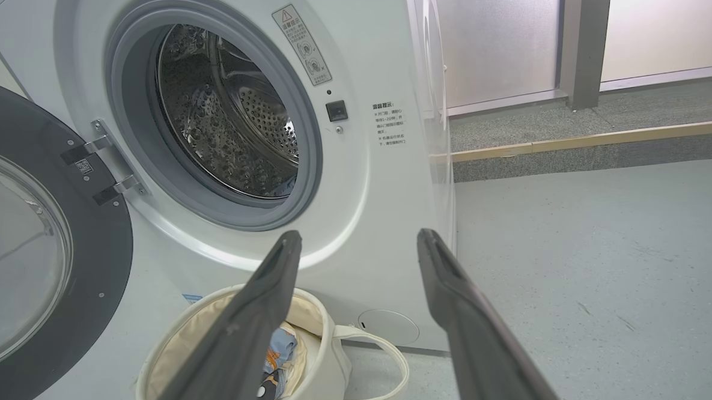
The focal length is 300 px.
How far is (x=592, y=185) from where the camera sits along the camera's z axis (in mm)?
804

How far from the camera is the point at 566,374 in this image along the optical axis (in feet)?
1.506

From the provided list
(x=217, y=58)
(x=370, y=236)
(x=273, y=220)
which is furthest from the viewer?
(x=217, y=58)

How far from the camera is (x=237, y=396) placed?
2.45 inches

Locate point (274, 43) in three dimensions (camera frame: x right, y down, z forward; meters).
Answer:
(-0.087, -0.167, 0.310)

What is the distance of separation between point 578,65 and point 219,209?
3.613 ft

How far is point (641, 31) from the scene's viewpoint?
877mm

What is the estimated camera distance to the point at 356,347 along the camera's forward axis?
1.887 feet

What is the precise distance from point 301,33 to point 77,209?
41.7 cm

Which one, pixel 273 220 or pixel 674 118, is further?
pixel 674 118

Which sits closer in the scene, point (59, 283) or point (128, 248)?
point (59, 283)

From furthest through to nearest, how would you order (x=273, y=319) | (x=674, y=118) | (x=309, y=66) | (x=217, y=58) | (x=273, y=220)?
(x=674, y=118) > (x=217, y=58) > (x=273, y=220) > (x=309, y=66) > (x=273, y=319)

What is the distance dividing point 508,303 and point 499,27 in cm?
87.8

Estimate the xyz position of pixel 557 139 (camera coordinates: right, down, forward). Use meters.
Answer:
(0.579, -0.174, 0.833)

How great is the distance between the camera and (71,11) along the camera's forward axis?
34.7cm

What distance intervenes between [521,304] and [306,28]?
0.608 m

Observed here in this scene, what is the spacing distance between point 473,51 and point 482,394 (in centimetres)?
116.1

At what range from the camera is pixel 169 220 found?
536 mm

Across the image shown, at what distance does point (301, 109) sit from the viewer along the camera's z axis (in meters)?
0.339

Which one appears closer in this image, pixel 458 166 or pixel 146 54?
pixel 146 54

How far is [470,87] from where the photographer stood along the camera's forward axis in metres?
1.071

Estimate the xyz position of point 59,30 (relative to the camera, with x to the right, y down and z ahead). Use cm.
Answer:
(-38.4, -21.9, 35.8)

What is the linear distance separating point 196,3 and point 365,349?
594mm
